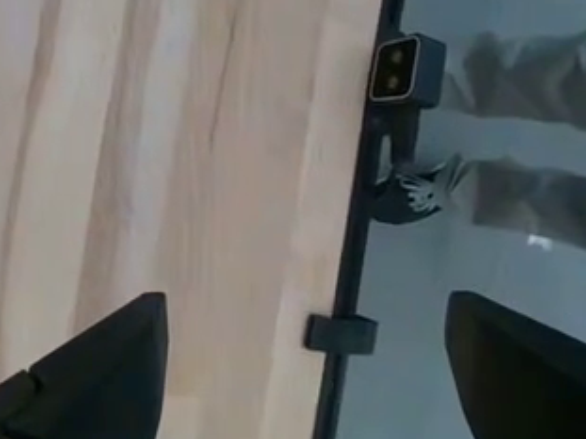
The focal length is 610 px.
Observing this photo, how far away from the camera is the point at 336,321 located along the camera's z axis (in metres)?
0.450

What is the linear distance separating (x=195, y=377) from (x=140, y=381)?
13.21 inches

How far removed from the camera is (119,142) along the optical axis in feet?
1.231

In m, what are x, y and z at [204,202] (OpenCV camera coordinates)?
(-0.060, -0.011, 0.404)

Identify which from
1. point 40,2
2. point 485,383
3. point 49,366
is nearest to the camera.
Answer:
point 49,366

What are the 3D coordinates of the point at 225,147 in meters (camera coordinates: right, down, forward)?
(-0.047, -0.048, 0.408)

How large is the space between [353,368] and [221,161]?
190 mm

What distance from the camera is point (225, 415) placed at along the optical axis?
0.420m

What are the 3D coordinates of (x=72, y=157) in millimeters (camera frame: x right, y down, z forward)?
(-135, -38, 362)

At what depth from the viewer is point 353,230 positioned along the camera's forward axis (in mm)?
459

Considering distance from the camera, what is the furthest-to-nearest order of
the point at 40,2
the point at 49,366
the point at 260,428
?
1. the point at 260,428
2. the point at 40,2
3. the point at 49,366

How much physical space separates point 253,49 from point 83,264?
18.2cm

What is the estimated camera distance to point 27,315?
356 millimetres

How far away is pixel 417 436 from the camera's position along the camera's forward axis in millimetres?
1555

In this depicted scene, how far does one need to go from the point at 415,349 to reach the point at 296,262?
1167 mm

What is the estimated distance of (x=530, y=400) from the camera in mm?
83

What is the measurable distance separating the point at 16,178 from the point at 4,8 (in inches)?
3.90

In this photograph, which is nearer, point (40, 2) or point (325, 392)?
point (40, 2)

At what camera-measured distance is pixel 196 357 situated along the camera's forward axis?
408mm

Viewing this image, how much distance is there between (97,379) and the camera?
2.78 inches

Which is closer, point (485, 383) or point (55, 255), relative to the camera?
point (485, 383)

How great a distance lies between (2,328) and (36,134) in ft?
0.384

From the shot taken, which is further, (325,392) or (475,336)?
(325,392)
